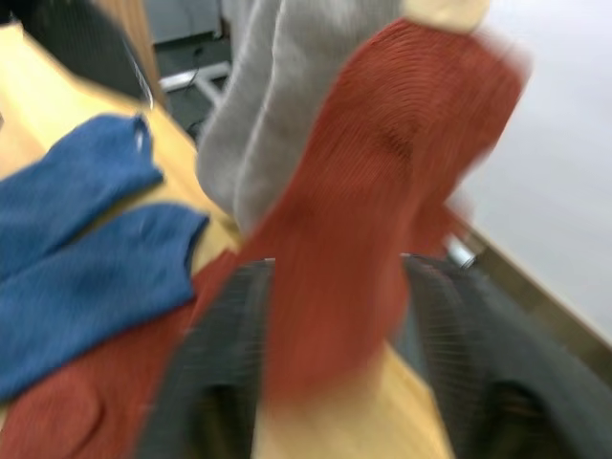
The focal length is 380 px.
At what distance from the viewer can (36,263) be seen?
0.229 m

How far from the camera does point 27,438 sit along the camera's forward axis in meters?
0.170

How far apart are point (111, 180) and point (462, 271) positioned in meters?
0.272

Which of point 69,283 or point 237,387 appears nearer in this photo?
point 237,387

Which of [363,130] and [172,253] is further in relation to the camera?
[172,253]

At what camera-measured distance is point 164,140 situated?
1.047 ft

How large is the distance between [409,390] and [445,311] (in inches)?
7.07

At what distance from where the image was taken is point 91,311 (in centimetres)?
21.6

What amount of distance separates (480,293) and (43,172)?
0.315 meters

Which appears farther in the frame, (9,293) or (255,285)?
(9,293)

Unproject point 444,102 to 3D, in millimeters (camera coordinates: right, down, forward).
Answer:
(42, -39, 114)

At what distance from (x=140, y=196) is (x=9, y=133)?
15.0 centimetres

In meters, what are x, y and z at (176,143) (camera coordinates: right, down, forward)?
(-0.112, -0.073, 0.319)

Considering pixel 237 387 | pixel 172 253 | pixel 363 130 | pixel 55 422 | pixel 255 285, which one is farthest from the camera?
pixel 172 253

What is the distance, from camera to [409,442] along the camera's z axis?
21.1 centimetres

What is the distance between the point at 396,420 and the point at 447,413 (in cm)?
16.7

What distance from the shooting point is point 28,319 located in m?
0.206

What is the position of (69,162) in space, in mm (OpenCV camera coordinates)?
(-184, -52, 285)

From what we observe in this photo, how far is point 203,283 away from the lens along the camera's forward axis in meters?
0.236

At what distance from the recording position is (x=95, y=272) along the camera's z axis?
0.772ft

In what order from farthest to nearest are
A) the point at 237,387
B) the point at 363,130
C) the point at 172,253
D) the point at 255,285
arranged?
the point at 172,253
the point at 363,130
the point at 255,285
the point at 237,387

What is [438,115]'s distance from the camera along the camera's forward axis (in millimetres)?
115

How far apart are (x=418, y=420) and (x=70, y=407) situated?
0.618 ft
